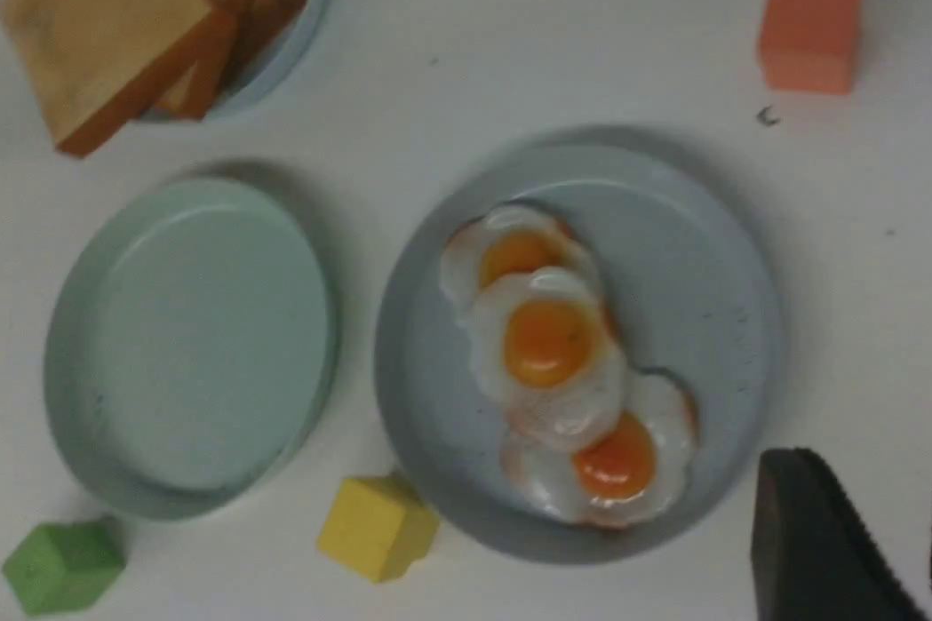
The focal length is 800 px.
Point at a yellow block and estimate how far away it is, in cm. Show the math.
Location: (382, 524)
Opposite edges: (334, 501), (426, 551)
Apparent span = √((426 - 334)² + (551 - 501)²) = 105 px
True span ≈ 4.7 cm
Distance = focal length × true span / apparent span = 800 × 4.7 / 105 = 35.8 cm
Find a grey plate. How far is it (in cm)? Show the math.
Location: (690, 290)
Opposite edges: (507, 553), (640, 154)
Apparent span = √((640 - 507)² + (553 - 154)²) = 421 px
True span ≈ 18.2 cm
Distance = focal length × true span / apparent span = 800 × 18.2 / 421 = 34.6 cm
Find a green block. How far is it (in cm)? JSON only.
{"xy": [62, 566], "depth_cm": 39.9}
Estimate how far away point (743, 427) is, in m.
0.328
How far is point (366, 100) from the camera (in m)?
0.435
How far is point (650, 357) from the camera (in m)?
0.347
